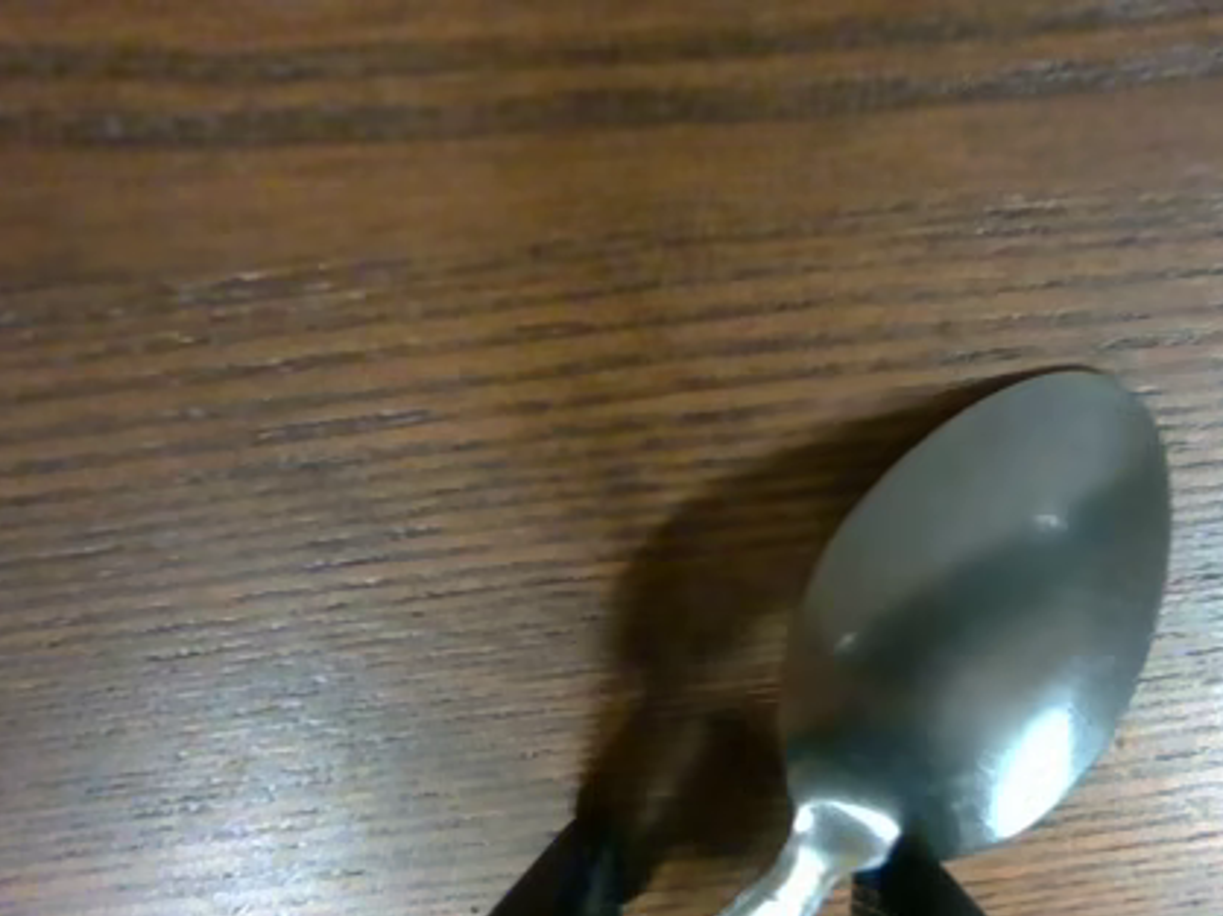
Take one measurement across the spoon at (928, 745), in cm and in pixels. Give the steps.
Actual span: about 2.7 cm
Edges: (787, 683), (1055, 801)
Apparent span = sqrt((1055 - 787)^2 + (801 - 683)^2) = 293 px
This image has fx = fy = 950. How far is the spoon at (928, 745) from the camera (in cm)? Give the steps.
Depth = focal length * actual span / apparent span = 950 * 2.7 / 293 = 8.8 cm
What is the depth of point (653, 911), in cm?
10.2
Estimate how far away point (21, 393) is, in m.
0.08
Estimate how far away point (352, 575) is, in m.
0.08
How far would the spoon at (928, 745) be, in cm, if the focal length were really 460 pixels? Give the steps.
Depth = focal length * actual span / apparent span = 460 * 2.7 / 293 = 4.2 cm
